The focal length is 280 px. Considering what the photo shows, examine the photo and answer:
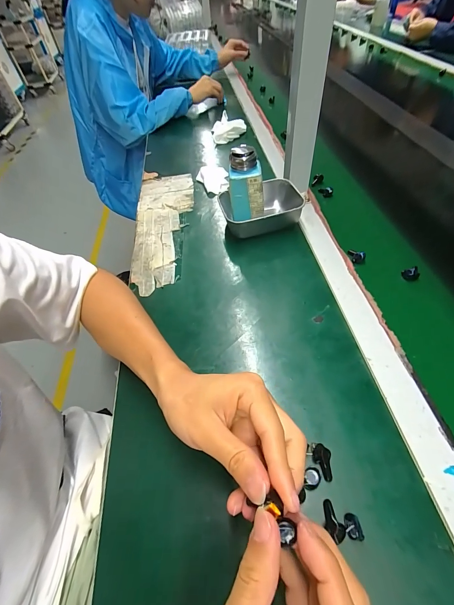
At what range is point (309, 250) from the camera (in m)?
0.454

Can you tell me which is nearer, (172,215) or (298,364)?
(298,364)

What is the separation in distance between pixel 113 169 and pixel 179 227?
0.683 meters

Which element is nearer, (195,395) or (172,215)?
(195,395)

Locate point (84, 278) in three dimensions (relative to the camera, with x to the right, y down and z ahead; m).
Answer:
(-0.174, -0.030, 0.349)

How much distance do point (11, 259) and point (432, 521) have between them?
0.448 m

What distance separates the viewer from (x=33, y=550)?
301mm

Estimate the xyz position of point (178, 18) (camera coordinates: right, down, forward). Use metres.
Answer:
(-0.350, -2.076, 2.121)

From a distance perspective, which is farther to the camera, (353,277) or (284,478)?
(353,277)

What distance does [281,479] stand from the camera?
0.169 m

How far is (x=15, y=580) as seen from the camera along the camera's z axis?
0.283 metres

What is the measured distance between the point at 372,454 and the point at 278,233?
1.148 feet

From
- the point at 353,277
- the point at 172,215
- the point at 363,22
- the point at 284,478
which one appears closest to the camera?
the point at 284,478

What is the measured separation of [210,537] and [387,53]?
1.789 meters

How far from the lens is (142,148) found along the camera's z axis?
3.031 ft

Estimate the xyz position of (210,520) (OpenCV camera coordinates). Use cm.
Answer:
(-1.4, 20.0, 25.3)

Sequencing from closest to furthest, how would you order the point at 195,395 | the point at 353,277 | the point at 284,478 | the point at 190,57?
the point at 284,478 < the point at 195,395 < the point at 353,277 < the point at 190,57

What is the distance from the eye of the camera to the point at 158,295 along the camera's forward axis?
0.433 m

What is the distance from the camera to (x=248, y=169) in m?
0.425

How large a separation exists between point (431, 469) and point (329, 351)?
143mm

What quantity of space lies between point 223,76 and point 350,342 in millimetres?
1295

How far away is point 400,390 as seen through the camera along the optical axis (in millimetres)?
300

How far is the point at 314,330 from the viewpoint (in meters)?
0.361
